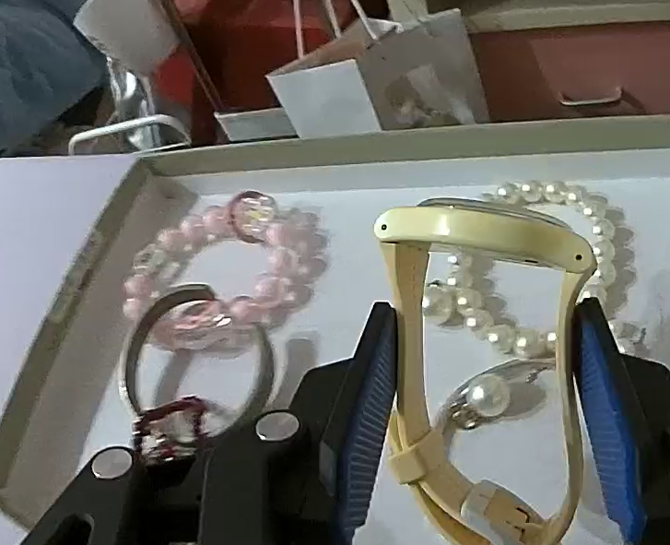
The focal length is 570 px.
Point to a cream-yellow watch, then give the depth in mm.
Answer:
(480, 235), 107 mm

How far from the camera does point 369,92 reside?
1.594ft

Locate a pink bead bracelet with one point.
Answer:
[227,258]

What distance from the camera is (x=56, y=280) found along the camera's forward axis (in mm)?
300

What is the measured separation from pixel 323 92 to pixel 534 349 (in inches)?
15.58

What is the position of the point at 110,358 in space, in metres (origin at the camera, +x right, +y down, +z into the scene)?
(-0.105, 0.042, 0.246)

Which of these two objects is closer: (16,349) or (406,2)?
(16,349)

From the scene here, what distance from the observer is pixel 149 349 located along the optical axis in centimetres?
24.1

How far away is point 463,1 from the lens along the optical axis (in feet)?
1.645

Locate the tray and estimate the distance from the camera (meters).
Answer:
[56, 313], 0.242 meters

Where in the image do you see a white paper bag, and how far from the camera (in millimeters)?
(379, 83), 490 millimeters

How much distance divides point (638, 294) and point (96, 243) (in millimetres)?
238

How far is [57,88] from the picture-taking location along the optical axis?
94.6 cm

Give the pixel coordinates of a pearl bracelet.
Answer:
[605, 252]

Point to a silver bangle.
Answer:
(194, 360)

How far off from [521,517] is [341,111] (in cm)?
44.9

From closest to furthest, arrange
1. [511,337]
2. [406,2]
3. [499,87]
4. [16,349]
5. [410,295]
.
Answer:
[410,295], [511,337], [16,349], [406,2], [499,87]

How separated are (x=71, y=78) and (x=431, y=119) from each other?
0.777 meters

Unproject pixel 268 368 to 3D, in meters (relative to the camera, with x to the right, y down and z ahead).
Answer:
(-0.025, 0.035, 0.205)

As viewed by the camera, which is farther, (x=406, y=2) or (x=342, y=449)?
(x=406, y=2)

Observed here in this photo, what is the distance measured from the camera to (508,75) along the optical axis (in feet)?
1.776

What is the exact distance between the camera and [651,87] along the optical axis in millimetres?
503

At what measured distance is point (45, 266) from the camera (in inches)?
12.31
